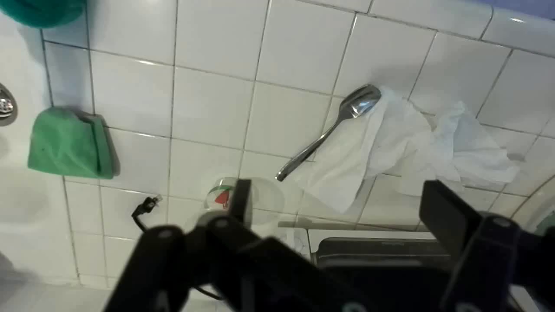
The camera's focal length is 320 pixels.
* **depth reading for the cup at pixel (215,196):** 49 cm.
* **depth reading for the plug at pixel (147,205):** 53 cm.
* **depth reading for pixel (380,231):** 57 cm.
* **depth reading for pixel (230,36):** 41 cm.
